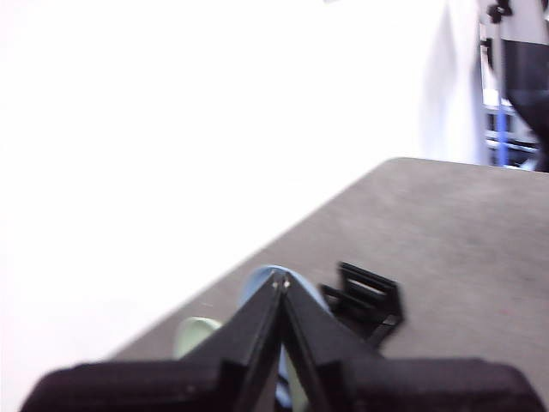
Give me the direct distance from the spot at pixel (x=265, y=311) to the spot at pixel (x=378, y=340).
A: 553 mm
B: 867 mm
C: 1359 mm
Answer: A
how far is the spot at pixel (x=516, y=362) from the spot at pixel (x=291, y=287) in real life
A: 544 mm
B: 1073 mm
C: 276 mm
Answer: A
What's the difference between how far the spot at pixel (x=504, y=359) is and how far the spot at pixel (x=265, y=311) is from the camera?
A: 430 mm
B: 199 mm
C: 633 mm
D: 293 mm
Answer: A
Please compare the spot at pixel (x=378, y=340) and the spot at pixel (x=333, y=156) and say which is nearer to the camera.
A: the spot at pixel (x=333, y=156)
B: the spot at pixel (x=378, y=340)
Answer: B
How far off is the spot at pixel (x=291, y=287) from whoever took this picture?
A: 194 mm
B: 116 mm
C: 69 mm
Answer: B
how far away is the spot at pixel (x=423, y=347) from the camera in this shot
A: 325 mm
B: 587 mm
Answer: B
